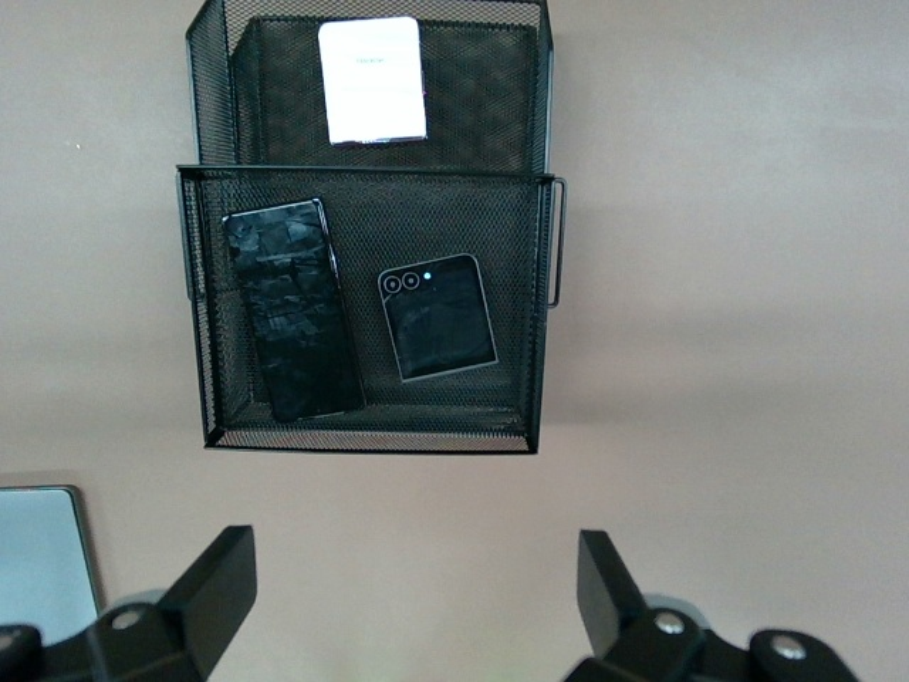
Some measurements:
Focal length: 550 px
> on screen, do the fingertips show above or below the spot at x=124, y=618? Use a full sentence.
In the image, the fingertips are above the spot at x=124, y=618.
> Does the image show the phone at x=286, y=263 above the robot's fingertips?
Yes.
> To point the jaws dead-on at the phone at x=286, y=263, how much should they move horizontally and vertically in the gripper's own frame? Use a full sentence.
Aligning the claw with the phone at x=286, y=263 in the gripper's frame takes 10.8 centimetres left and 8.9 centimetres up.
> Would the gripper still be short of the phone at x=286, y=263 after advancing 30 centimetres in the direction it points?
No.
